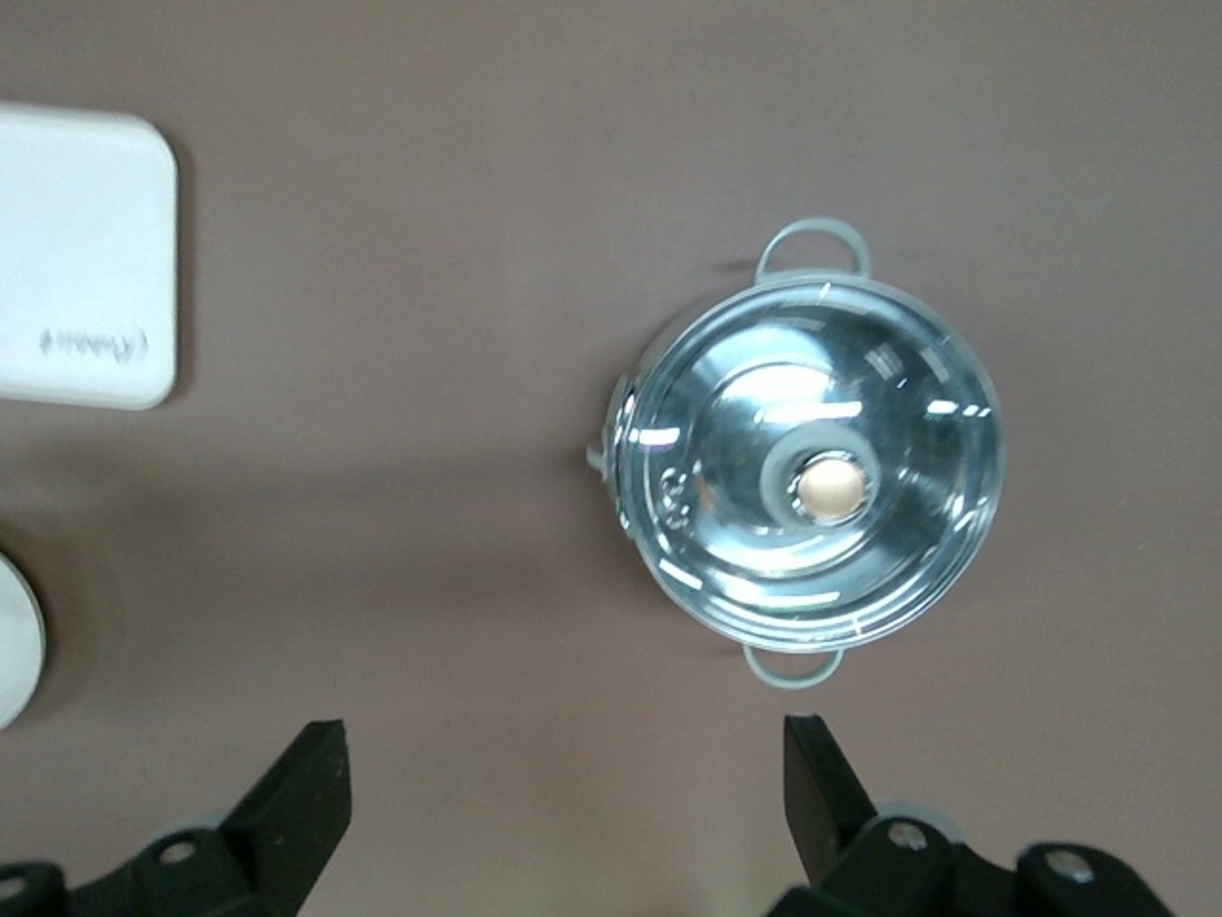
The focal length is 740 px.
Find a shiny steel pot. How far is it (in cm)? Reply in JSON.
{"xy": [799, 459], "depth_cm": 42.9}
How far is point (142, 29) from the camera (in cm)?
56.1
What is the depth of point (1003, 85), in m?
0.552
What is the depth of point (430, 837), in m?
0.662
